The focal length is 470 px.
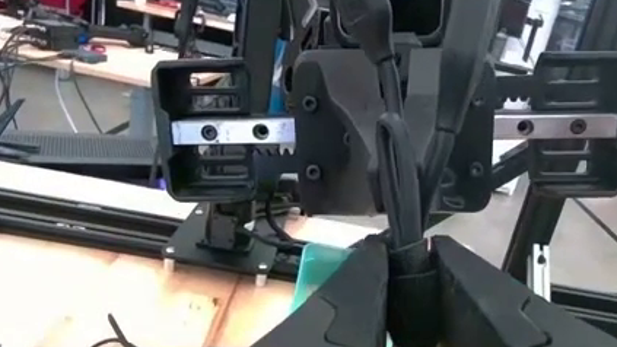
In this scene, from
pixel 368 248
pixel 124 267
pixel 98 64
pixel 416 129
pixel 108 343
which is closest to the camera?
pixel 368 248

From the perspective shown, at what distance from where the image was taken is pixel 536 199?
20.95 inches

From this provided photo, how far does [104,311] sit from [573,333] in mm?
505

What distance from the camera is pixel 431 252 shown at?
0.096 metres

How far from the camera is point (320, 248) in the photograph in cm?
53.8

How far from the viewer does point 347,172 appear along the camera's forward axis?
0.160 m

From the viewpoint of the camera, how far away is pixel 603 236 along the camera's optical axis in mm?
3190

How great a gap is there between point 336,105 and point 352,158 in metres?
0.019

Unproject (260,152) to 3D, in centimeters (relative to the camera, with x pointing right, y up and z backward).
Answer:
(-1.8, 0.8, -18.7)

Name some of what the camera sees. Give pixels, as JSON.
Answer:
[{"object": "cable", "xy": [407, 268]}]

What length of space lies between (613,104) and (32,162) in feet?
4.206

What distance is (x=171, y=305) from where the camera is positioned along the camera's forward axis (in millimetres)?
513

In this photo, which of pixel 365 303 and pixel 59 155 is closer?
pixel 365 303

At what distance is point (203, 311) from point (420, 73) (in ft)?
1.424

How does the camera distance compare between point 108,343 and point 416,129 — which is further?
point 108,343

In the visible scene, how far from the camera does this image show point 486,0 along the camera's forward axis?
109mm

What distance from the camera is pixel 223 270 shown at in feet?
1.881

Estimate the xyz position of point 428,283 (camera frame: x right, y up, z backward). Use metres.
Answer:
(0.024, -0.022, -0.091)
